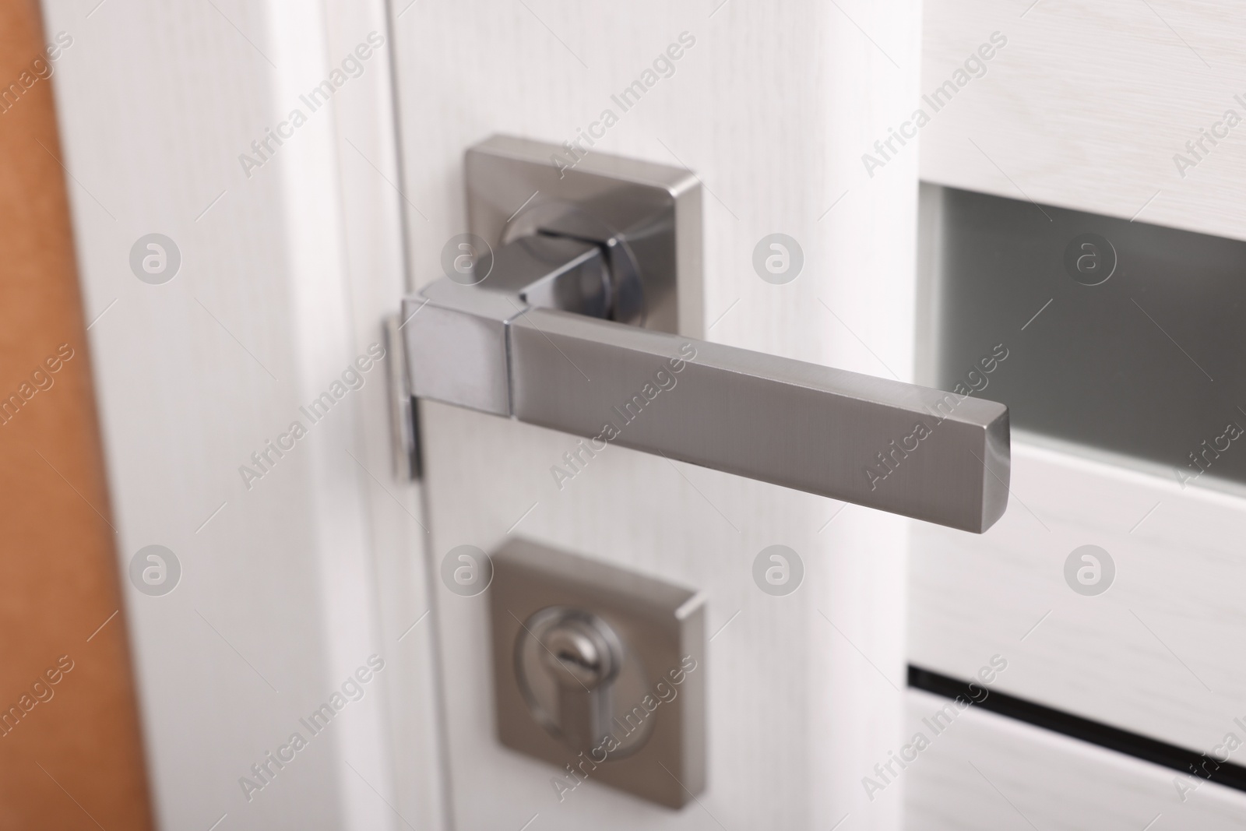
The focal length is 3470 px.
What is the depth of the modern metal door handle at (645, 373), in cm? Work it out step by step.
Endpoints: (404, 300), (1008, 445)
True size ≈ 13.4 cm
Size in pixels = √((1008 - 404)² + (445 - 300)²) = 621 px
Depth = focal length × true size / size in pixels = 3470 × 13.4 / 621 = 74.9 cm
